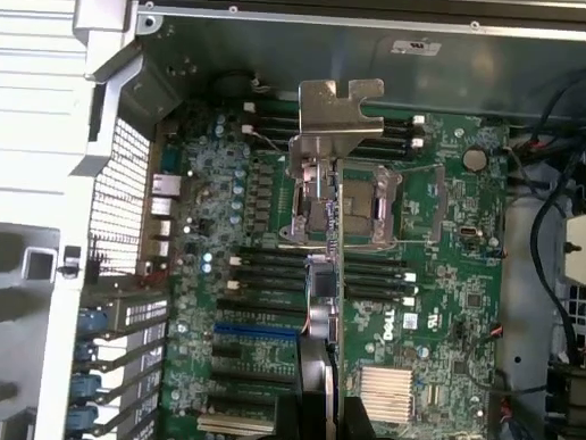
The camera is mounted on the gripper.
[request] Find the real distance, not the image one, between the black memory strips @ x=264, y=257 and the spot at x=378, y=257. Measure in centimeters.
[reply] I'd say 10.0 centimeters.
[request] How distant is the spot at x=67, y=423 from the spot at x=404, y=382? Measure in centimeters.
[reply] About 25.6 centimeters.
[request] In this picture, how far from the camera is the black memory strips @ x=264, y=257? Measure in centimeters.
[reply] Approximately 39.2 centimeters.
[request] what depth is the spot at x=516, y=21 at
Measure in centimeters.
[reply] Its depth is about 25.6 centimeters.
